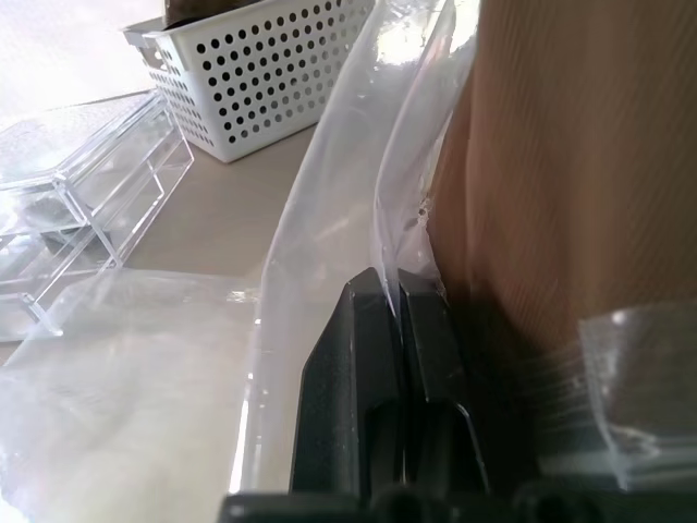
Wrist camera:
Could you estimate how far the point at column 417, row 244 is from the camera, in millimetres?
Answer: 96 millimetres.
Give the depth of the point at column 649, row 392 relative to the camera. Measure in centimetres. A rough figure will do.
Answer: 7 centimetres.
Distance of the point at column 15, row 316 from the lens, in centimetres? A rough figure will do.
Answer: 25 centimetres.
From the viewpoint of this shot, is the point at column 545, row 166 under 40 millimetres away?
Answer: No.
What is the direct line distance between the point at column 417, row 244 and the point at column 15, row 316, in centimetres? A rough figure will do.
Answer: 26 centimetres.
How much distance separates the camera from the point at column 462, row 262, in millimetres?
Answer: 83 millimetres.
